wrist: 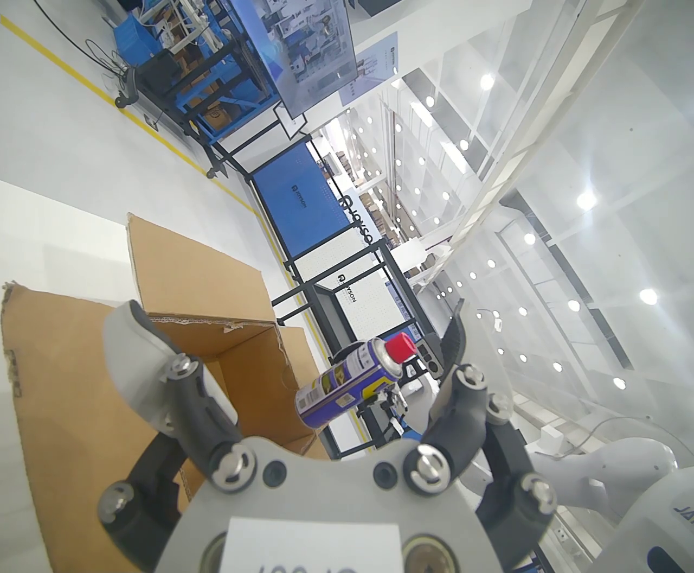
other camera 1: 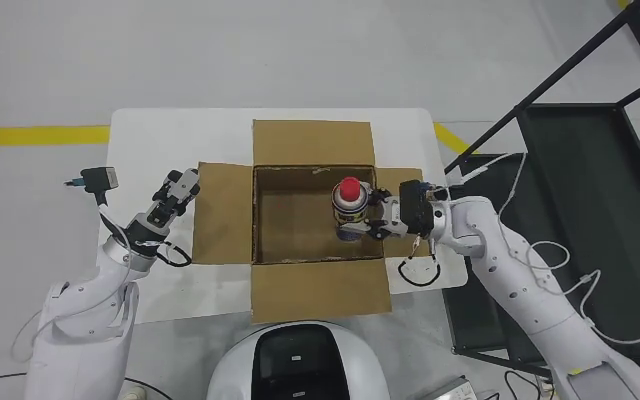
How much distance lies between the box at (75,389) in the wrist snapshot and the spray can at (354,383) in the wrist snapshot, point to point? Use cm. 27.6 centimeters
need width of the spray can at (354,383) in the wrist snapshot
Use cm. 5.8 centimeters
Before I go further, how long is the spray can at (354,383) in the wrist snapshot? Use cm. 19.3 centimeters
